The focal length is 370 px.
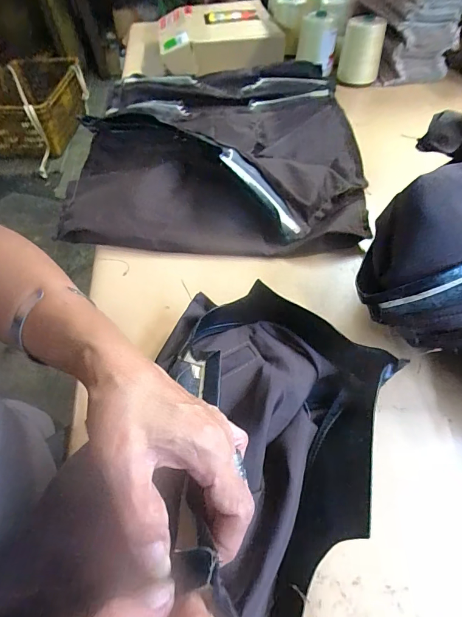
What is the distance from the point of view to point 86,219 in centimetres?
50.7

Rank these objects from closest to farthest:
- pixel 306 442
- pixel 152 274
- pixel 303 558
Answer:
pixel 303 558
pixel 306 442
pixel 152 274

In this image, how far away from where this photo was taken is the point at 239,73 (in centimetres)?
75.8

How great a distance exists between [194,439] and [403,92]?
35.40 inches

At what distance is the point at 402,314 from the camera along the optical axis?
13.02 inches

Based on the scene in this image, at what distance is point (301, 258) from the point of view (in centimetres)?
48.1

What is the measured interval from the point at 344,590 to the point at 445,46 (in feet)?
3.014

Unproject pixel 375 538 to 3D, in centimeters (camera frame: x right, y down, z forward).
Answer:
(11.3, 18.0, 28.9)

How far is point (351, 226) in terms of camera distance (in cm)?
47.9

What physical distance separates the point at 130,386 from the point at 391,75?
893 millimetres

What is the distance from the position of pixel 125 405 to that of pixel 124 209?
401 millimetres

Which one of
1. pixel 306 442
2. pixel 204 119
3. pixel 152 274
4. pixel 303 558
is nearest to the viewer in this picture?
pixel 303 558

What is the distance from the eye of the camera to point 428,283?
0.310 metres

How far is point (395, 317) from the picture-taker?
1.102 ft

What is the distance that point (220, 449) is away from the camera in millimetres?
177

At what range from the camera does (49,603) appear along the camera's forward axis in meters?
0.201

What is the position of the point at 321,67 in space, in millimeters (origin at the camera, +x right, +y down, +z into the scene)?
(188, -500, 770)

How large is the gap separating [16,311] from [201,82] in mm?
672

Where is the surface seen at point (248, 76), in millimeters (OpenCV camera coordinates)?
(35, -467, 747)

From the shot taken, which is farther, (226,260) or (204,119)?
(204,119)

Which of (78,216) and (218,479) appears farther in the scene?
(78,216)

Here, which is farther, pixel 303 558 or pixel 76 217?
pixel 76 217

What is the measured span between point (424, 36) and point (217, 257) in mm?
645
